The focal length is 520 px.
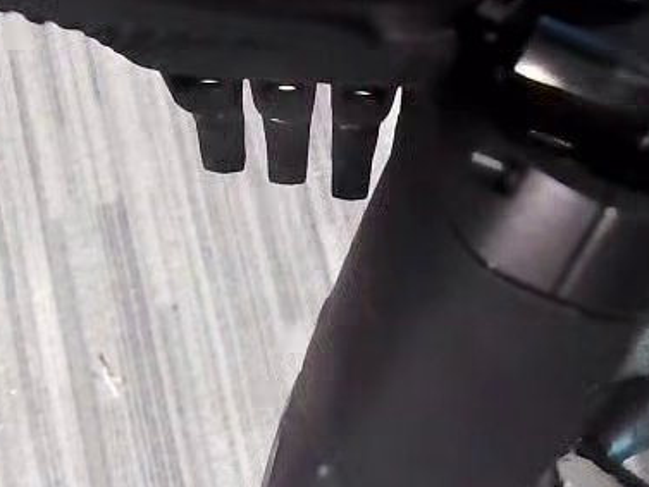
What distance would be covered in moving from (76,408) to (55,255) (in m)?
0.180

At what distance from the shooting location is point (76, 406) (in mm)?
640

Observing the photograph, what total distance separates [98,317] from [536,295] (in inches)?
25.75

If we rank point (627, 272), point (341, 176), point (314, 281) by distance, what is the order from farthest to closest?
point (314, 281), point (341, 176), point (627, 272)

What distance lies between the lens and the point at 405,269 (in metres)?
0.066

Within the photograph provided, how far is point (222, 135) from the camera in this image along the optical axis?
0.146m

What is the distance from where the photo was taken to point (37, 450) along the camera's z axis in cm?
64.5

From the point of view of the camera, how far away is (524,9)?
0.047 m

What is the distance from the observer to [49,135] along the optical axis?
65.8 centimetres

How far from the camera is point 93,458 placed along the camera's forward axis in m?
0.636

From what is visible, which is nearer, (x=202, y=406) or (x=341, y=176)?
(x=341, y=176)

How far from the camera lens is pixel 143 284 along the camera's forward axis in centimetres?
63.3

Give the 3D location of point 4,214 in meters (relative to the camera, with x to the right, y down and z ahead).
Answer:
(-0.387, -0.038, 0.661)

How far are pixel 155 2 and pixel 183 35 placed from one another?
0.011 metres

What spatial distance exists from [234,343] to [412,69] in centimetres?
58.5

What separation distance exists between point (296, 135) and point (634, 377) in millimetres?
552

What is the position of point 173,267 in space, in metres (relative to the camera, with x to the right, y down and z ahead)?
(-0.177, 0.026, 0.629)

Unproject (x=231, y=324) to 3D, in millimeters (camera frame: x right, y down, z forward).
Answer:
(-106, 92, 617)

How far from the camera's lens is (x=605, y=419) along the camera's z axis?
50.8cm

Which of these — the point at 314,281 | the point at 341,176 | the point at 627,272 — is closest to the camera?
the point at 627,272

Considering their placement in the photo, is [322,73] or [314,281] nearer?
[322,73]

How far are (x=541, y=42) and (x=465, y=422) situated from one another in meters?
0.051

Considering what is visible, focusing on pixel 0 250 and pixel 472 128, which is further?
pixel 0 250
